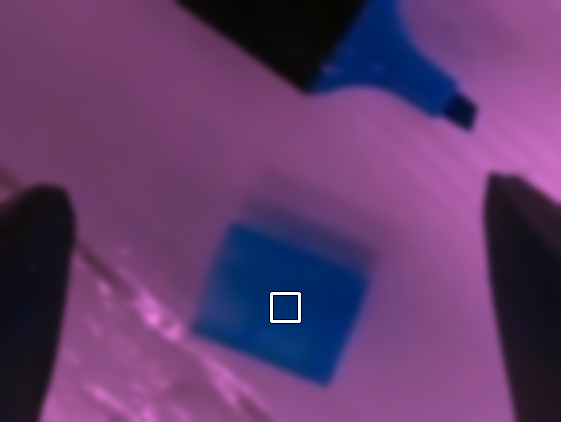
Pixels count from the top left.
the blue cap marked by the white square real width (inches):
1.2
